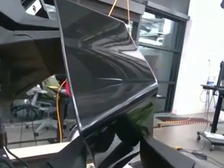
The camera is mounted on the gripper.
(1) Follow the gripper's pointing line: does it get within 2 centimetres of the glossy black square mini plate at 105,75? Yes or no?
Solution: no
